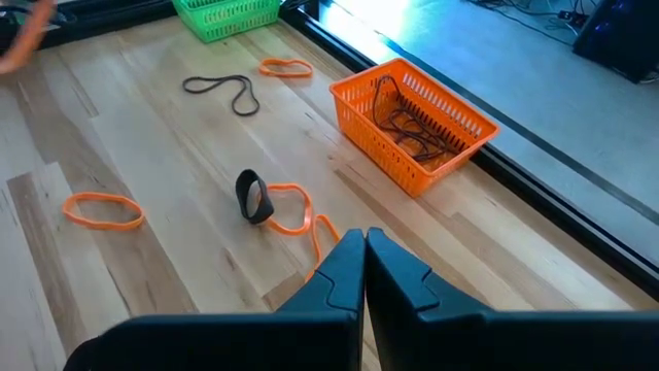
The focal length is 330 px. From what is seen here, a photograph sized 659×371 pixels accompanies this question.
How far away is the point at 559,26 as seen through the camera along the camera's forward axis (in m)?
2.463

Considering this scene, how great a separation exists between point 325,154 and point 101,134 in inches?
9.84

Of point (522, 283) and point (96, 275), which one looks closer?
point (96, 275)

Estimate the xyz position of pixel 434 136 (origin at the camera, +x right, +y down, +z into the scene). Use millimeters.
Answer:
(116, -57, 396)

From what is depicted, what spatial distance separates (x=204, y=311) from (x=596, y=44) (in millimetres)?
2779

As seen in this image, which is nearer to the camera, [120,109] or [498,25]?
[120,109]

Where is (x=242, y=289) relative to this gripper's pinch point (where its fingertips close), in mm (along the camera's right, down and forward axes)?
(-89, 68, 168)

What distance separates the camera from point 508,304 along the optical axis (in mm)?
287

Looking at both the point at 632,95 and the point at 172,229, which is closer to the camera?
the point at 172,229

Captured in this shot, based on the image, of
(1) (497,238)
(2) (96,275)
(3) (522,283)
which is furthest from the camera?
(1) (497,238)

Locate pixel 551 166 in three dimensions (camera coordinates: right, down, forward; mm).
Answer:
(1036, -88, 1599)

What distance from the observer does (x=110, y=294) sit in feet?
0.873

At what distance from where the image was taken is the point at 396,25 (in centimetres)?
231.1

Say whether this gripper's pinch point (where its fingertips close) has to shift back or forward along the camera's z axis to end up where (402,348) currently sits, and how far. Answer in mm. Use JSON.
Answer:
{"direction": "back", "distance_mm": 43}

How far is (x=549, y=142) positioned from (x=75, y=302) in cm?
196.2

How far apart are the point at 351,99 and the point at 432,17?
2.408m

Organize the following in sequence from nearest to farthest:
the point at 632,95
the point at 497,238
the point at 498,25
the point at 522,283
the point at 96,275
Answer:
1. the point at 96,275
2. the point at 522,283
3. the point at 497,238
4. the point at 632,95
5. the point at 498,25

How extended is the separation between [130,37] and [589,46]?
8.804 ft

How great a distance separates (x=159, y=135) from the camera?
1.224ft

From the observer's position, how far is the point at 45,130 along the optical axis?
36.4 cm

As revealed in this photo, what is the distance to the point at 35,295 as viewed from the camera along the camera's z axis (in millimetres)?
261

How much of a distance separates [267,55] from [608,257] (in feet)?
1.554

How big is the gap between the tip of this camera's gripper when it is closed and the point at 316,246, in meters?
0.200

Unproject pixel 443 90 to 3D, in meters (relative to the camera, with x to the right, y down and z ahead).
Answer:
(0.119, -0.105, 0.371)

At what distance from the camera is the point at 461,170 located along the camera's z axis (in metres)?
0.378

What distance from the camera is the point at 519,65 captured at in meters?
2.110

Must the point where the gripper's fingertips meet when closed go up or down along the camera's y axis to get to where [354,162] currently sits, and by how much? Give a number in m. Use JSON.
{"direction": "up", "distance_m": 0.043}
